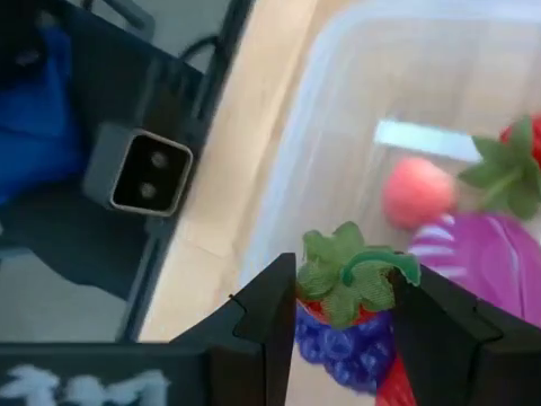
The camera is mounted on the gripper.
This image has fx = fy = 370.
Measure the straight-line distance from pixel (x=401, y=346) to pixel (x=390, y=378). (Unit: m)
About 0.043 m.
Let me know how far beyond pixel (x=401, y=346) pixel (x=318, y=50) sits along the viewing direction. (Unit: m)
About 0.113 m.
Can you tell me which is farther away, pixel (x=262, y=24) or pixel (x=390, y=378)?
Pixel (x=262, y=24).
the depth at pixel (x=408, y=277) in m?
About 0.084 m.
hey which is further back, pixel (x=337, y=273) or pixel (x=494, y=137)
Pixel (x=494, y=137).
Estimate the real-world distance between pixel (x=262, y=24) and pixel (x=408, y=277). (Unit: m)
About 0.192 m.
